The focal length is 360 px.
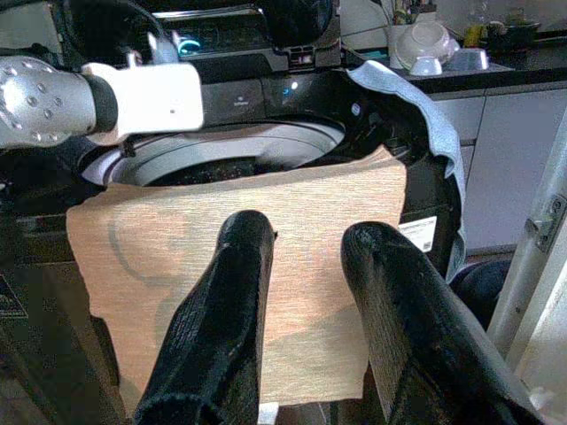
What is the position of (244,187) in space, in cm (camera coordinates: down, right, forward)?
(-1.9, -3.6, 34.7)

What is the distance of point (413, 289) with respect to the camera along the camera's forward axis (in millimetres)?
67

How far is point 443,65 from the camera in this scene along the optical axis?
0.93 m

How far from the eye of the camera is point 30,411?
0.51 metres

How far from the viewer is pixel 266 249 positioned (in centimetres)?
8.9

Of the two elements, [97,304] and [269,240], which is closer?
[269,240]

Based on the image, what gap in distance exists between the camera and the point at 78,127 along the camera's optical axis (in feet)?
0.83

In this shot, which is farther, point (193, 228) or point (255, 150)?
point (255, 150)

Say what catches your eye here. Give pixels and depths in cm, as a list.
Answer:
- grey-blue cloth (416, 97): 43.9 cm

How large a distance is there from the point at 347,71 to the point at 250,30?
18.6 centimetres

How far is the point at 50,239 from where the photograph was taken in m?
0.36

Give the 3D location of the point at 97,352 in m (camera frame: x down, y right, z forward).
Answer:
(0.182, -0.231, 0.444)

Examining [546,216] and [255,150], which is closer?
[546,216]

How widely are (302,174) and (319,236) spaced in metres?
0.06

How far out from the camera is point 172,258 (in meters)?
0.36

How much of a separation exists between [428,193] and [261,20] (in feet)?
1.30

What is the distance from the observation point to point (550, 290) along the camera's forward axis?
33.0cm

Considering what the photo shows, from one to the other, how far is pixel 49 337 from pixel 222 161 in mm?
491
